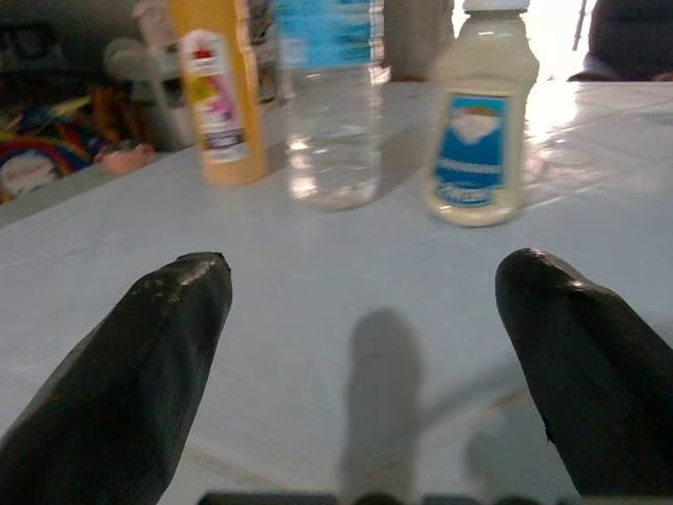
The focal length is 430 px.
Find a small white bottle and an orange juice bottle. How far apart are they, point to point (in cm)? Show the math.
Small white bottle: at (487, 73), depth ≈ 22.5 cm
Orange juice bottle: at (216, 53), depth ≈ 30.3 cm
Gap across the image ≈ 17.3 cm
Depth gap = 30.3 - 22.5 = 7.8 cm
Distance = √(gap across the image² + depth gap²) = √(17.3² + 7.8²) = 19.0 cm
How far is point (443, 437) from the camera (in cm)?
13.6
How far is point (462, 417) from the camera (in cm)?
14.2
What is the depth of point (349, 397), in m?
0.151
